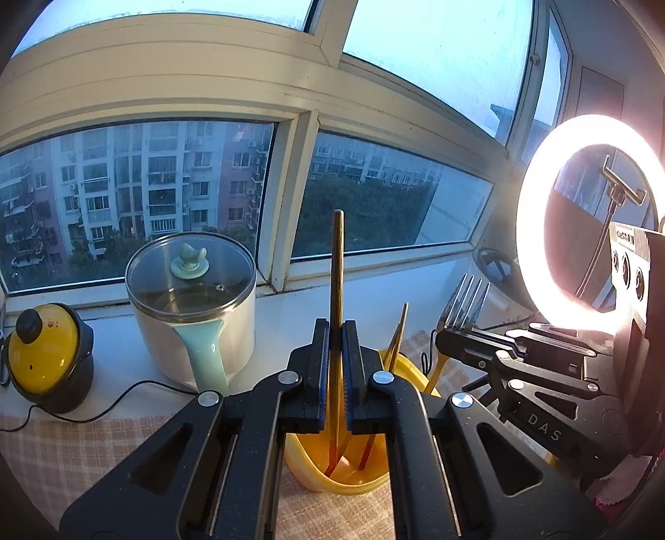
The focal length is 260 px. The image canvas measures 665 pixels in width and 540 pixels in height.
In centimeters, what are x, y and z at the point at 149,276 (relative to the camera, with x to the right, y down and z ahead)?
(-20.7, 1.5, 23.5)

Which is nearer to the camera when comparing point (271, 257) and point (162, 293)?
point (162, 293)

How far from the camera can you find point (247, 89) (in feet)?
0.86

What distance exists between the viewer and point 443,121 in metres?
0.46

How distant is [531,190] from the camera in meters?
0.19

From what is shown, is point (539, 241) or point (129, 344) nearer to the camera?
point (539, 241)

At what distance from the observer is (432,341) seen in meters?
0.47

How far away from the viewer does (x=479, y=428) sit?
0.178ft

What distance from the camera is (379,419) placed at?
0.216 feet

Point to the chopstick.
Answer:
[335,290]

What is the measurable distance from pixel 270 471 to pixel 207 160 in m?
0.41

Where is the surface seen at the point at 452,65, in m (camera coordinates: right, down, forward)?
(0.308, -0.508, 0.456)

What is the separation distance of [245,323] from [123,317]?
0.861 ft

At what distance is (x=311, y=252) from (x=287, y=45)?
1.388ft

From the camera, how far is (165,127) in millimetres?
276

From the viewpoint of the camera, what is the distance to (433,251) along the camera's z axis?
813 mm

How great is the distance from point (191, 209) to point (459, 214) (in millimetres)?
830

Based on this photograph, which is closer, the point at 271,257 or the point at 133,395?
the point at 133,395
